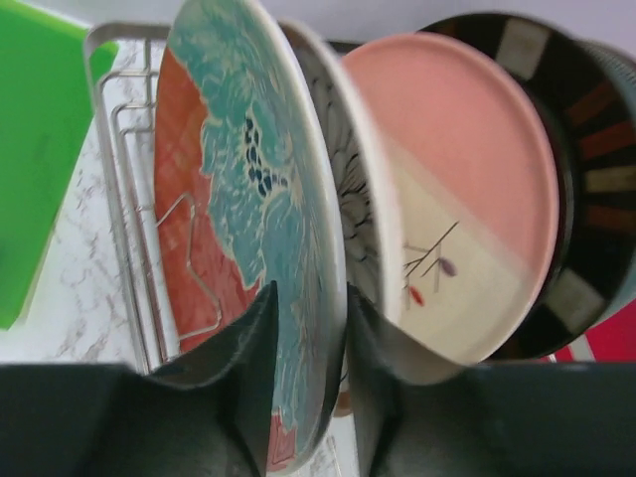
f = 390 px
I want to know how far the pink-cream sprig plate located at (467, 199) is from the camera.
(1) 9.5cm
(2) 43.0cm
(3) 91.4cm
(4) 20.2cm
(4)
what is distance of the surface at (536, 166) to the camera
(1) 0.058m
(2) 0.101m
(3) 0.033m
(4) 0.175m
(4)
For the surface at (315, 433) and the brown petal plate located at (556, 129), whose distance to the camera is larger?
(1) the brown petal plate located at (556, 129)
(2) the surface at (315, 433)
(1)
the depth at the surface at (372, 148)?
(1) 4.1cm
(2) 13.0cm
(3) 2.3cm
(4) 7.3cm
(2)
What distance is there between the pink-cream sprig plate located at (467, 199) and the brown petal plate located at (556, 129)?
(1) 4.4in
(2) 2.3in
(2)
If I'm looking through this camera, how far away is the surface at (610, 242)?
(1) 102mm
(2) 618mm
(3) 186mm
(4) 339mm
(3)
